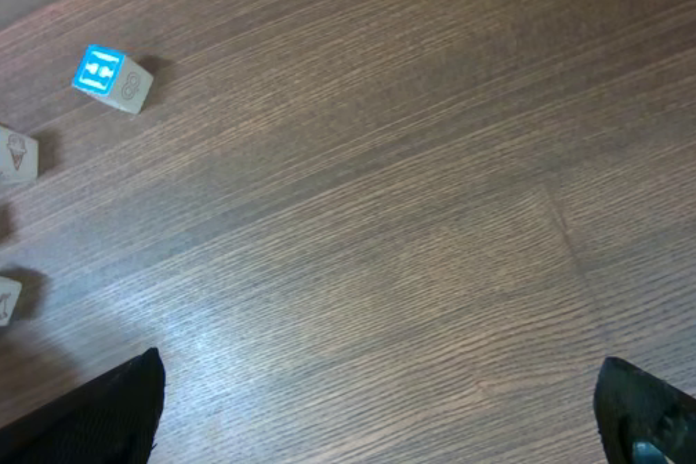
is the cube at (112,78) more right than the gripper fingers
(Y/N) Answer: N
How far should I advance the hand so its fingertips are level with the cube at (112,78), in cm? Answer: Close to 22.3 cm.
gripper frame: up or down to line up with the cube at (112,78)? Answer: It's up in the gripper's frame.
